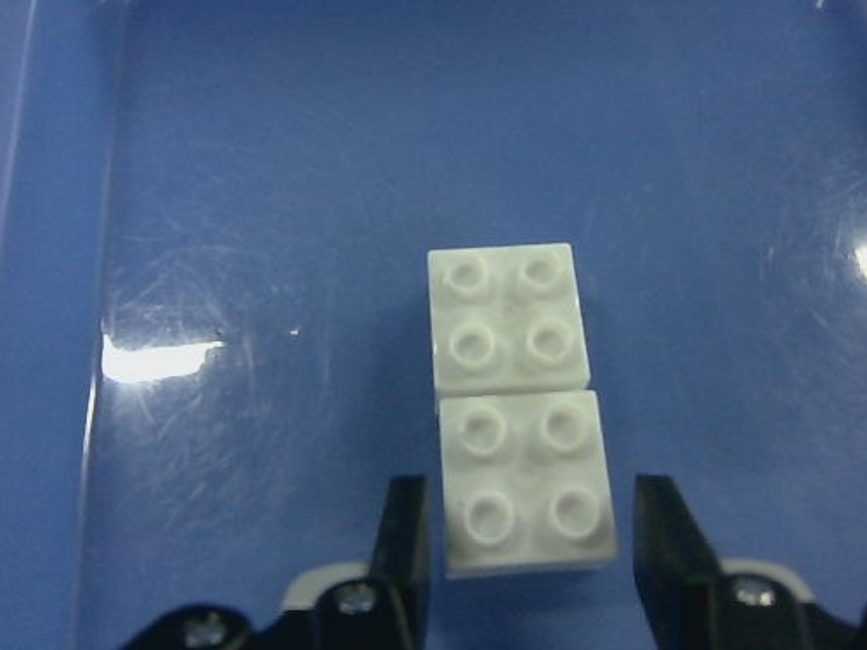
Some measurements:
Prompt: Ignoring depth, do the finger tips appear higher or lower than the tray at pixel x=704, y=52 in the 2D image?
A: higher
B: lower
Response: B

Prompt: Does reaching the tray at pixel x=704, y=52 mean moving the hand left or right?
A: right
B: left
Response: A

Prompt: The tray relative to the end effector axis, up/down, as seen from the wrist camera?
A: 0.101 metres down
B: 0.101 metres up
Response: B

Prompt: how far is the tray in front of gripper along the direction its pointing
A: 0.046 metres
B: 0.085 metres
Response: B

